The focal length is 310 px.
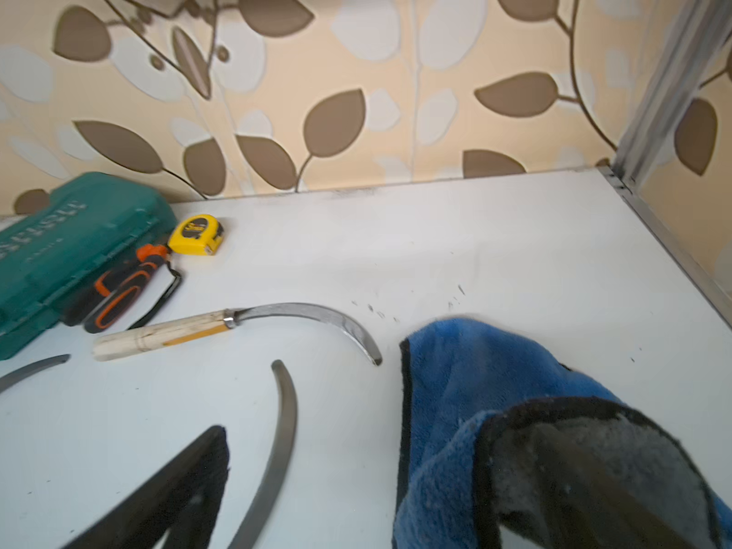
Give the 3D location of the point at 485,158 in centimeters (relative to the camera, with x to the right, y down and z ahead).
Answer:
(18.5, -16.6, 46.1)

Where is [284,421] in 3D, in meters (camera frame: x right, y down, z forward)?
(-0.068, 0.117, 0.268)

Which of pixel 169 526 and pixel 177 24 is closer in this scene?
pixel 169 526

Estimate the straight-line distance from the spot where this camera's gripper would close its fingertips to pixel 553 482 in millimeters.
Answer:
48

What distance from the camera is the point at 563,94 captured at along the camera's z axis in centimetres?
39.9

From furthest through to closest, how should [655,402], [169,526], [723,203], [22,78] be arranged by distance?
[22,78], [723,203], [655,402], [169,526]

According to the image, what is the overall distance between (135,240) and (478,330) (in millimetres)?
443

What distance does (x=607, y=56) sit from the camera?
14.46 inches

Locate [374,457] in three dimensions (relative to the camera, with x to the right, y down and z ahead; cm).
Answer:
(0.8, 13.2, 24.0)

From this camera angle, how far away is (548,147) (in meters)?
0.444

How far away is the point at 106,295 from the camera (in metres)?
0.386

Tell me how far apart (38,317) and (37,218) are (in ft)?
0.555

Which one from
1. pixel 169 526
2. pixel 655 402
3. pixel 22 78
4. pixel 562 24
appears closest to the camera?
pixel 169 526

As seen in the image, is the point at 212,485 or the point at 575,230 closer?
the point at 212,485

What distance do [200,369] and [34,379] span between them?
18.1 cm

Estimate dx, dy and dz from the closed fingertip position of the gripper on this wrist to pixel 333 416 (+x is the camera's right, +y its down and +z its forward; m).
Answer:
(-0.031, 0.064, 0.169)

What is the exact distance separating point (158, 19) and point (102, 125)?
184 millimetres

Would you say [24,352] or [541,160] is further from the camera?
[541,160]

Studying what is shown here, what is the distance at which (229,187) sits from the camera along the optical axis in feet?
1.710

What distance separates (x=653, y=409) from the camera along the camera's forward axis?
231 mm

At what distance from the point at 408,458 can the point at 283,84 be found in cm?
43.0

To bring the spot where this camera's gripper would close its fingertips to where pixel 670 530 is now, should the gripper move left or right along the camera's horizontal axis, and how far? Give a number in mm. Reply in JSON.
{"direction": "right", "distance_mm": 54}

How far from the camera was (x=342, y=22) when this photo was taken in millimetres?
361

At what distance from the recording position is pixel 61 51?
1.313 ft

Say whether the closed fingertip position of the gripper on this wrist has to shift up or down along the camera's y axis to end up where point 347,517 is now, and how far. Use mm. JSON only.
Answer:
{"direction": "down", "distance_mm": 109}

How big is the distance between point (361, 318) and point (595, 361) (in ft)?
0.709

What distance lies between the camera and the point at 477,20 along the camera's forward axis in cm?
35.3
